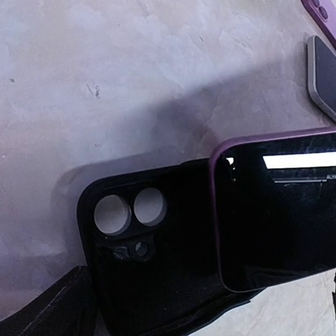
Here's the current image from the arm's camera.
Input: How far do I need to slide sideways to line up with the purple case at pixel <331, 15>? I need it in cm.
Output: 14.5 cm to the right.
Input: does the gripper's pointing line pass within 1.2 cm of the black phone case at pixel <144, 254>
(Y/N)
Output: N.
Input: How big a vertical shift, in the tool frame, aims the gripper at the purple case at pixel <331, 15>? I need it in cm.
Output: 9.0 cm up.
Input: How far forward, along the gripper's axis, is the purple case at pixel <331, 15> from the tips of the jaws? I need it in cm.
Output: ~27.3 cm.
